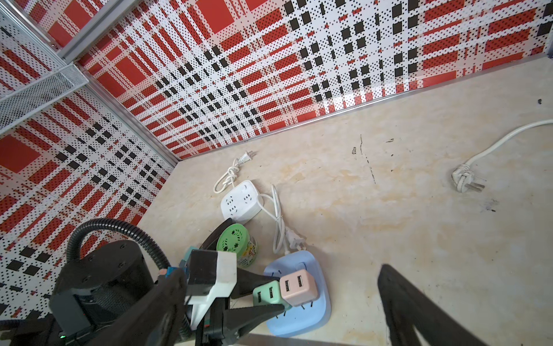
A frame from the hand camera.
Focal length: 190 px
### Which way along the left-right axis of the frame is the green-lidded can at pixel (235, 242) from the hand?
Left.

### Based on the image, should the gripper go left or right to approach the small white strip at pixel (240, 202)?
Left.

